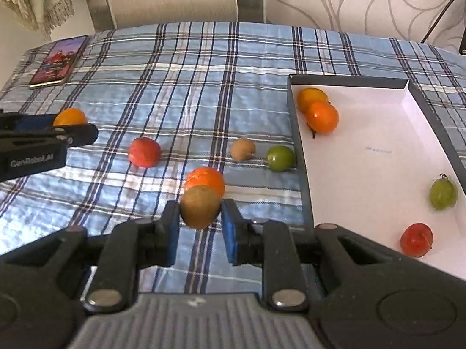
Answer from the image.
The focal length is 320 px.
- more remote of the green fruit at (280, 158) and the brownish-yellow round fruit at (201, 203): the green fruit
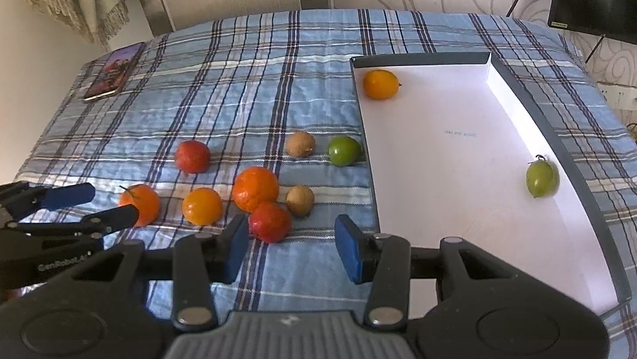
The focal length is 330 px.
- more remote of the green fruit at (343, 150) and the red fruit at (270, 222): the green fruit
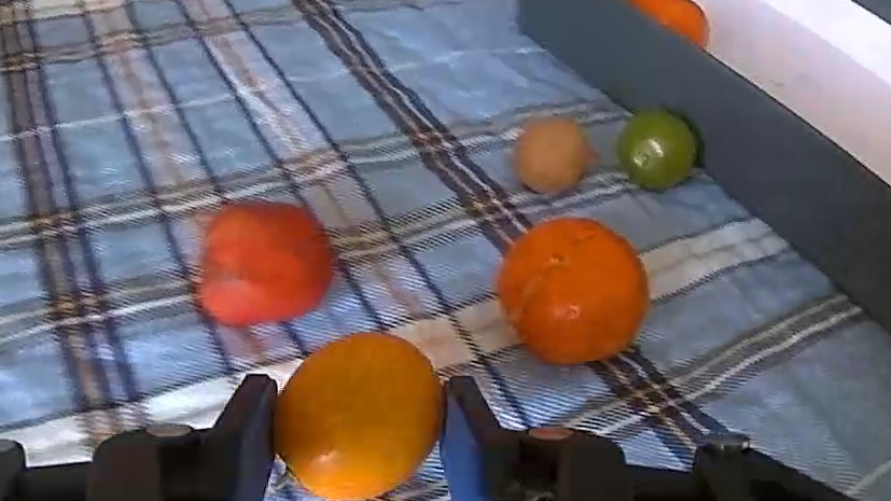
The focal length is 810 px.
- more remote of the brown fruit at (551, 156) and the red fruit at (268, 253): the brown fruit
